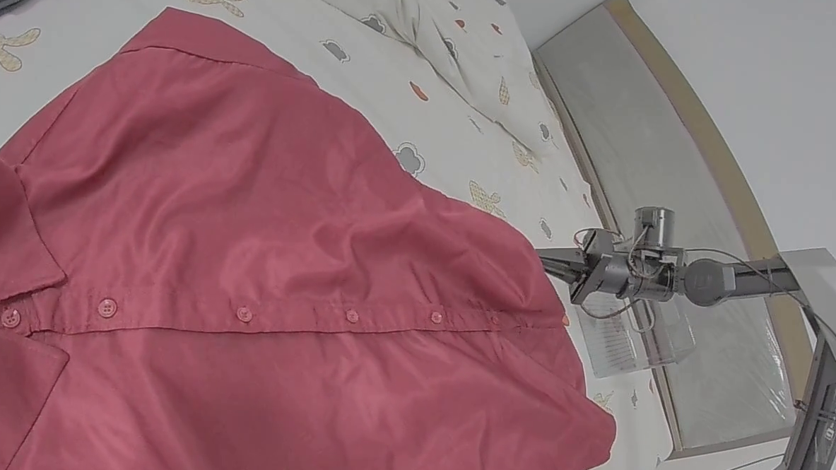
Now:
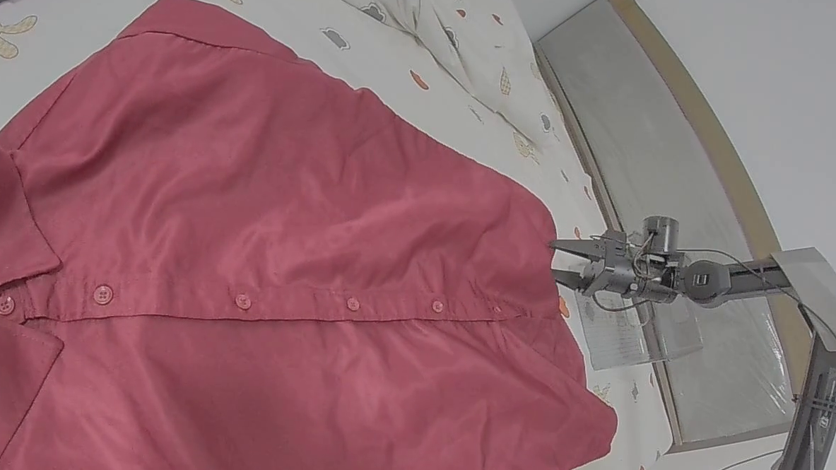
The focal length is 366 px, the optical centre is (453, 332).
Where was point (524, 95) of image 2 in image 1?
[522, 105]
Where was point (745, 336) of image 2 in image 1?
[744, 341]
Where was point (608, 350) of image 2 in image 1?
[607, 357]
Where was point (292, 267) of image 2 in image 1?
[292, 280]
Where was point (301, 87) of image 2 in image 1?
[301, 101]
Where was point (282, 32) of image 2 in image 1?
[282, 45]
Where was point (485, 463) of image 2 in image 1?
out of view
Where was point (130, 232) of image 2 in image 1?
[133, 246]
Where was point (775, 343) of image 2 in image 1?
[774, 349]
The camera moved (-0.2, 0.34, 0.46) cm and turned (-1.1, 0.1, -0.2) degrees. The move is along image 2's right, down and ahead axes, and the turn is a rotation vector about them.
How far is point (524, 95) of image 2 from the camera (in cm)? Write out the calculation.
In image 1: (522, 105)
Lens distortion: too large to triangulate
Depth ≈ 65.1 cm
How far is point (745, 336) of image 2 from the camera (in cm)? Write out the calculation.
In image 1: (744, 341)
Lens distortion: too large to triangulate
Depth ≈ 74.2 cm
